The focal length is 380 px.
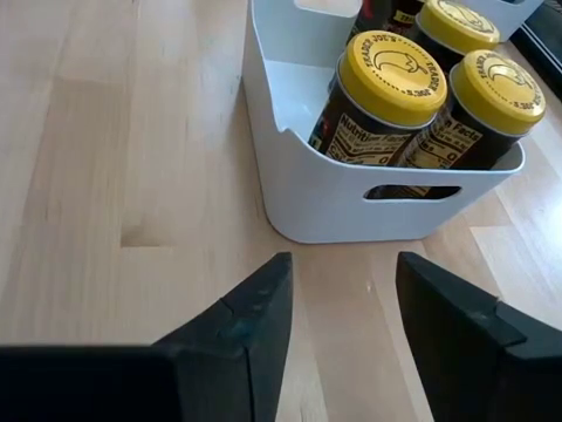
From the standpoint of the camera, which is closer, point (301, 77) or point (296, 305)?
point (296, 305)

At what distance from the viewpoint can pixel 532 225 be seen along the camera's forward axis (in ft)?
0.961

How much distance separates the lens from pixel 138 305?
0.621ft

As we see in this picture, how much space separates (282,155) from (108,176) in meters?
0.109

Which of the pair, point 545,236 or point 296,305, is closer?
point 296,305

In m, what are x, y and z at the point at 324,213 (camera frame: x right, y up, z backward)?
(0.023, -0.002, -0.199)

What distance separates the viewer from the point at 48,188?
8.45 inches

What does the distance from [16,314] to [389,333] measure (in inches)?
7.14

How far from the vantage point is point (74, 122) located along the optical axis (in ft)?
0.804

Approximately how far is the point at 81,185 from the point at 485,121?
21.5 centimetres

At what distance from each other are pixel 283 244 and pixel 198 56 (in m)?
0.182

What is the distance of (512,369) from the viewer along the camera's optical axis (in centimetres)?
5.6

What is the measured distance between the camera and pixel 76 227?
8.08 inches

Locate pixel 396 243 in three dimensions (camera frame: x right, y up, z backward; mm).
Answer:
(77, -21, -249)

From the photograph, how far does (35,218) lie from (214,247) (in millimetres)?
91

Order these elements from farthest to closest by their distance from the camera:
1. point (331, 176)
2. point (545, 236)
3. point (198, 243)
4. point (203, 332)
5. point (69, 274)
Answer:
point (545, 236), point (198, 243), point (69, 274), point (331, 176), point (203, 332)

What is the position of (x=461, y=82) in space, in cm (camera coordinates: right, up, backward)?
(8.7, 6.2, -17.7)

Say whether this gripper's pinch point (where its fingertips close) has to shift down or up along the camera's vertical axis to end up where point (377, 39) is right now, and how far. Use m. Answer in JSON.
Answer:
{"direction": "up", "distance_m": 0.095}

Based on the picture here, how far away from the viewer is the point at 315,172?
0.171 metres

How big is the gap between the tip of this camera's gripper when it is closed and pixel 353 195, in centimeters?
8.1

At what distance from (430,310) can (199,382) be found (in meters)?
0.061

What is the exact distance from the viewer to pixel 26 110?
0.242 m

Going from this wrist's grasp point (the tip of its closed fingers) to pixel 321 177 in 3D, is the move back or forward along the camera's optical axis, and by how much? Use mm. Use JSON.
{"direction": "forward", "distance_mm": 64}

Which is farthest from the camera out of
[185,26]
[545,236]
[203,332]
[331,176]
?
[185,26]

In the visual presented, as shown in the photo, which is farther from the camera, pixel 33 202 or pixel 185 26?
pixel 185 26

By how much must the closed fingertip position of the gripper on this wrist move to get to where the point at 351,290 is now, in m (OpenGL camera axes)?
(0.023, -0.028, -0.112)

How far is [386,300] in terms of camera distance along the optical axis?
22.1cm
